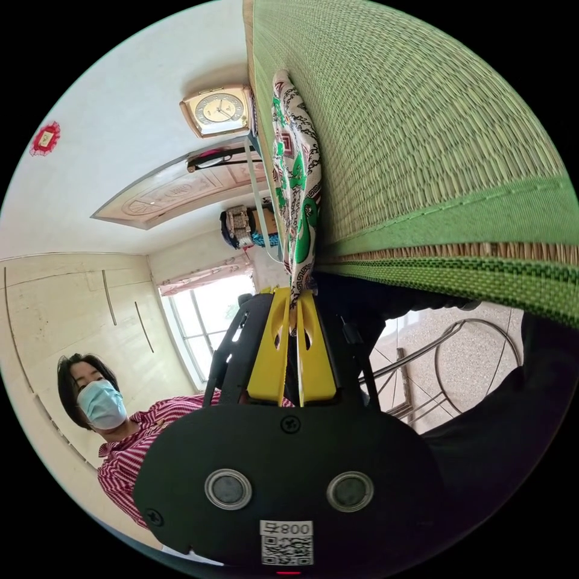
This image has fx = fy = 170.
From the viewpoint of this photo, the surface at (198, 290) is 107 in away.
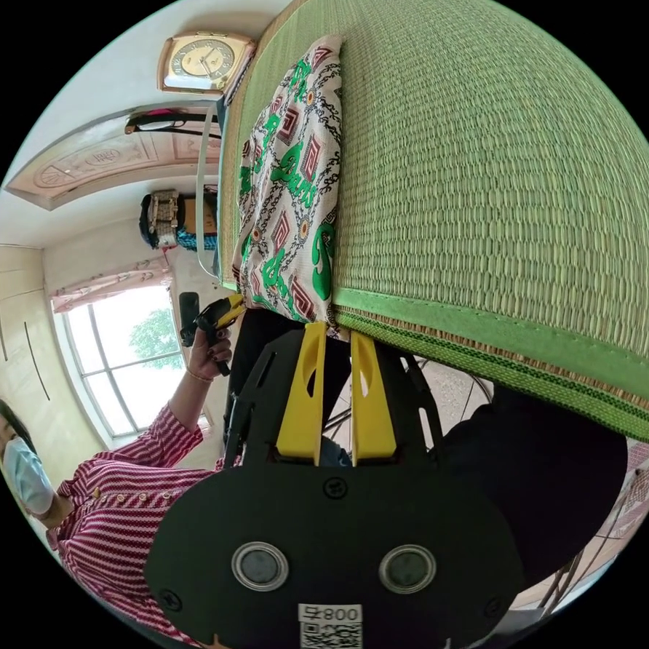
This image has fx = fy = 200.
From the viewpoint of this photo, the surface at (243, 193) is 11 in away.
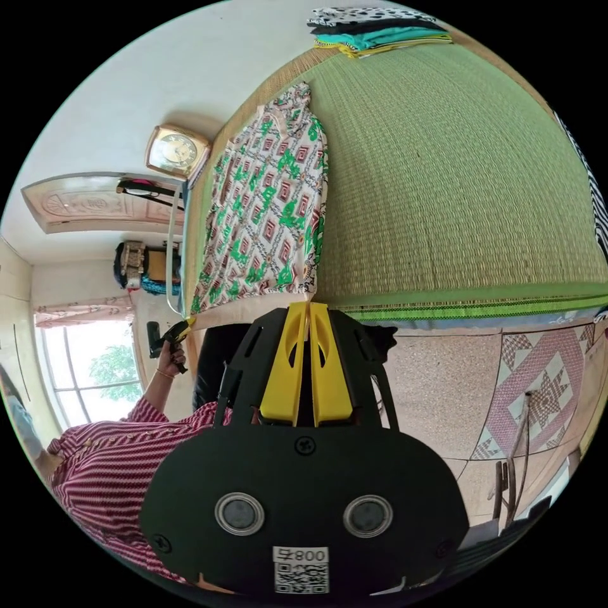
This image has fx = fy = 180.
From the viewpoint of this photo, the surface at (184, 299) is 31 in away.
